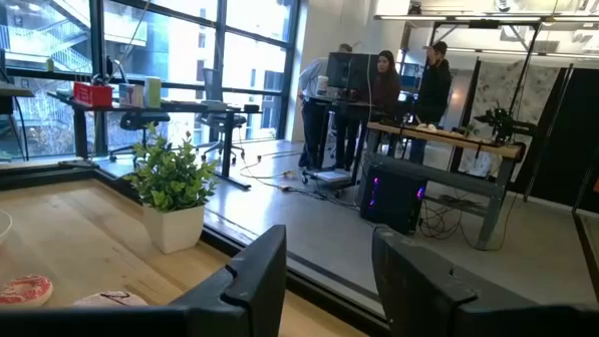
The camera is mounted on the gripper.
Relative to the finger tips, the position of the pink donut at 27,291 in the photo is lower.
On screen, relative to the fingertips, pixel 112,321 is lower.
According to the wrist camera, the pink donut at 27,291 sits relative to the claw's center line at 0.163 m down.
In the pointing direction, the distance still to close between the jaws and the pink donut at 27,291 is 0.169 m.
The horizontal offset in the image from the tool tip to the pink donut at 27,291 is 0.290 m left.
